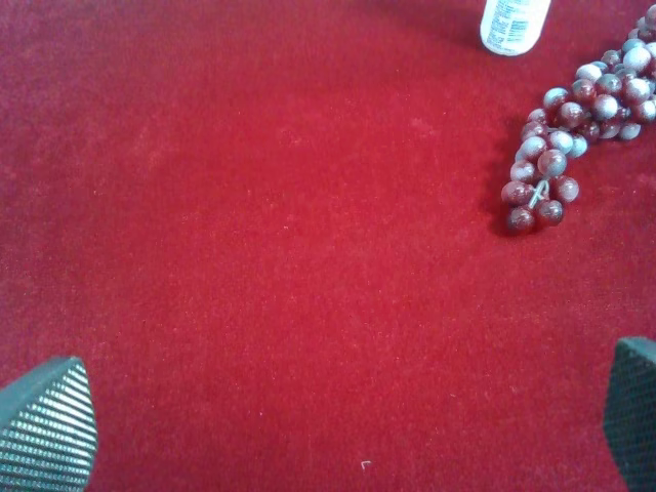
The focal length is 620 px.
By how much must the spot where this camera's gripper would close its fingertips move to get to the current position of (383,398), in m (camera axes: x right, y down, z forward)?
(0.028, 0.063, 0.257)

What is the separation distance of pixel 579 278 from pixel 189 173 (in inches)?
11.39

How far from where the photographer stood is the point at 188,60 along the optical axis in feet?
1.779

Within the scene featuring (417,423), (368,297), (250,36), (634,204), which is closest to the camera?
(417,423)

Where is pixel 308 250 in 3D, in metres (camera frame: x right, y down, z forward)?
(-0.016, 0.002, 0.435)

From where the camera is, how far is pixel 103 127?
495mm

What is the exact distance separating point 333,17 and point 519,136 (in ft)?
0.684

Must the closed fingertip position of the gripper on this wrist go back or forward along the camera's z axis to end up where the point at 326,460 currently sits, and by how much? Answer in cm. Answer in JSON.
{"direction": "forward", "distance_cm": 23.5}

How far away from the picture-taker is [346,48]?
1.829 feet

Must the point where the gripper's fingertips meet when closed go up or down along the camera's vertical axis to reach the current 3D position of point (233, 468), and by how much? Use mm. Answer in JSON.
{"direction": "down", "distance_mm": 96}

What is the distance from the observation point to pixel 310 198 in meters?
0.462

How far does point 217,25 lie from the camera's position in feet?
1.871

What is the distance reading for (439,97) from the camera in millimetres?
525

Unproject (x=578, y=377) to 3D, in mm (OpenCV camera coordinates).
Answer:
(152, 80, 388)

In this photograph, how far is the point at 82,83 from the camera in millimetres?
522

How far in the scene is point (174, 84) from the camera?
0.525 meters

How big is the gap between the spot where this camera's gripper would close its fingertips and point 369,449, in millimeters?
255

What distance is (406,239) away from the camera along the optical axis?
0.443 meters

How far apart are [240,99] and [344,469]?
1.010ft

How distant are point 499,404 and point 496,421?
0.011 metres

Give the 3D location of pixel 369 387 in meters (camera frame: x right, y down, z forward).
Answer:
(0.023, 0.085, 0.380)

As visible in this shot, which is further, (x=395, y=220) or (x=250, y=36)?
(x=250, y=36)

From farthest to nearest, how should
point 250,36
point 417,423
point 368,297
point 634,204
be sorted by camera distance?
point 250,36
point 634,204
point 368,297
point 417,423

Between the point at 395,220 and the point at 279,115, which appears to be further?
the point at 279,115

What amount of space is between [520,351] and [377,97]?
0.795ft

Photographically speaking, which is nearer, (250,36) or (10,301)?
(10,301)

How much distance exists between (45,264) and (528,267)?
0.327 metres
